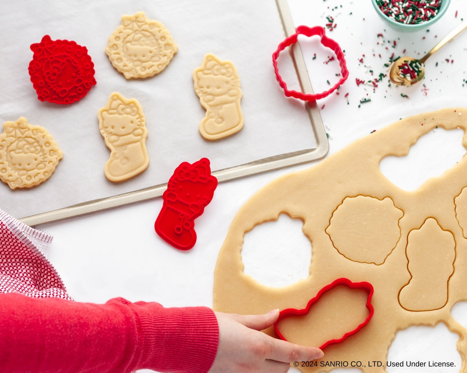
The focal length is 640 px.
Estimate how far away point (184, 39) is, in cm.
66.8
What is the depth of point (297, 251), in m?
0.62
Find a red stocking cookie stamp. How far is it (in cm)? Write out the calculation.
Position in the image: (185, 203)
Opposite edges: (170, 244), (201, 158)
Apparent size = √((201 − 170)² + (244 − 158)²) = 91 px
Real size ≈ 9.0 cm
Depth = focal length × real size / apparent size = 640 × 9.0 / 91 = 63.3 cm
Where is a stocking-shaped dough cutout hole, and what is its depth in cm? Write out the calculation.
Position in the image: (425, 159)
Opposite edges: (387, 178), (463, 135)
Apparent size = √((463 − 387)² + (178 − 135)²) = 87 px
Real size ≈ 8.7 cm
Depth = focal length × real size / apparent size = 640 × 8.7 / 87 = 64.0 cm
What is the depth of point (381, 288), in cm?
59.9
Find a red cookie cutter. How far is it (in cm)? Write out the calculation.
Position in the image: (317, 298)
Opposite edges: (274, 325), (372, 294)
Apparent size = √((372 − 274)² + (325 − 294)²) = 103 px
Real size ≈ 9.6 cm
Depth = focal length × real size / apparent size = 640 × 9.6 / 103 = 59.7 cm
